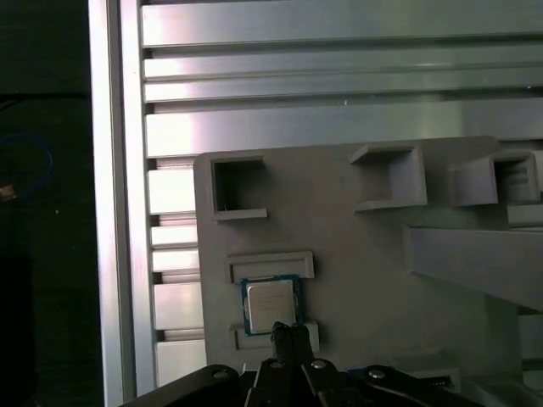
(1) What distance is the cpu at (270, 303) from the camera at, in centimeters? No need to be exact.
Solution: It's about 21 cm away.
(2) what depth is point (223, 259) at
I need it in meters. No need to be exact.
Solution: It's 0.23 m away.
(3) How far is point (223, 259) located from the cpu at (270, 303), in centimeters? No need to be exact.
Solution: Around 4 cm.
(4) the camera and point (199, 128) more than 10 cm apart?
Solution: yes
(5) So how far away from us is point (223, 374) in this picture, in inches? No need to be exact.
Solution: Close to 4 in.
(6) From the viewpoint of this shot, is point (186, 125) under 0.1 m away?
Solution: no
